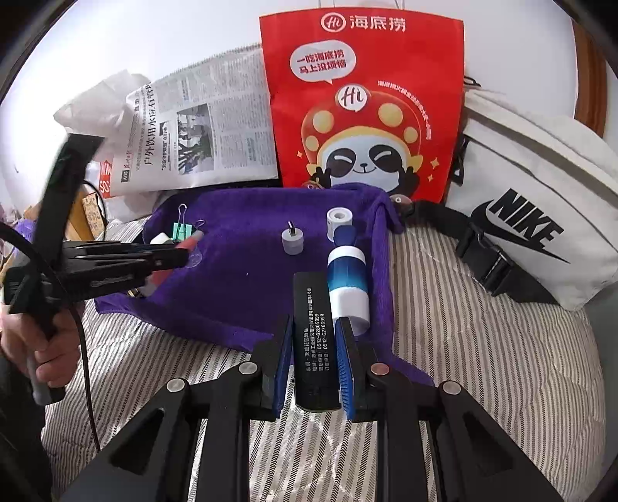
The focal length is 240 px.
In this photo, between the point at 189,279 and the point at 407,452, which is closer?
the point at 407,452

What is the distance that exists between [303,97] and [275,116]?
4.4 cm

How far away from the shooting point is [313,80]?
0.214 meters

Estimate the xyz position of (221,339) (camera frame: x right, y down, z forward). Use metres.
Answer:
(-0.072, 0.061, 0.170)

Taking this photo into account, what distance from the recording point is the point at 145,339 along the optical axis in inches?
7.88

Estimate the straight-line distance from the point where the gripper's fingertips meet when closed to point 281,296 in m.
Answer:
0.103

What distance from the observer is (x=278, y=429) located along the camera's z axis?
14.4 centimetres

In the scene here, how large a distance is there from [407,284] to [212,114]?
329mm

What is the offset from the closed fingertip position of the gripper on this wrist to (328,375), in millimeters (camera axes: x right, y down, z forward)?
(6, 16, -27)

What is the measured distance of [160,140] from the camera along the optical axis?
0.277 m

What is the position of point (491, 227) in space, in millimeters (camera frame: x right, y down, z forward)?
(216, -42, 228)

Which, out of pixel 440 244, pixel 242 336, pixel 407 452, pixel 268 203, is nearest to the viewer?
pixel 407 452

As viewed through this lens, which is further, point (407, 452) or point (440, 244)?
point (440, 244)

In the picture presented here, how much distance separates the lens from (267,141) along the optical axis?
28.2cm

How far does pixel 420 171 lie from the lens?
0.860ft

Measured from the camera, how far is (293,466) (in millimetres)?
123

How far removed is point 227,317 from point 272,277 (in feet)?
0.205

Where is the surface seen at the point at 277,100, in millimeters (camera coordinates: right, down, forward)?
(-44, -197, 241)

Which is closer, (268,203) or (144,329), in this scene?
(144,329)

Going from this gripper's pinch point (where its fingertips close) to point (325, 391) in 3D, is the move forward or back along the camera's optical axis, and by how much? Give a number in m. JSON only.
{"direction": "back", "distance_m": 0.032}

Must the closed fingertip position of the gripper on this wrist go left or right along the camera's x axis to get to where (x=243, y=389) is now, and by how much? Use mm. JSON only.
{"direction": "left", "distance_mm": 23}

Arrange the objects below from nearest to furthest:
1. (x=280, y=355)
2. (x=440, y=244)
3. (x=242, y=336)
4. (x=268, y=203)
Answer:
1. (x=280, y=355)
2. (x=242, y=336)
3. (x=440, y=244)
4. (x=268, y=203)

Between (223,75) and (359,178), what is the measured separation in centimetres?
23.1

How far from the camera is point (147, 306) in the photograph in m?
0.187

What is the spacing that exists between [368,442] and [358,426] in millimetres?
15

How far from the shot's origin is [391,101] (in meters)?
0.210
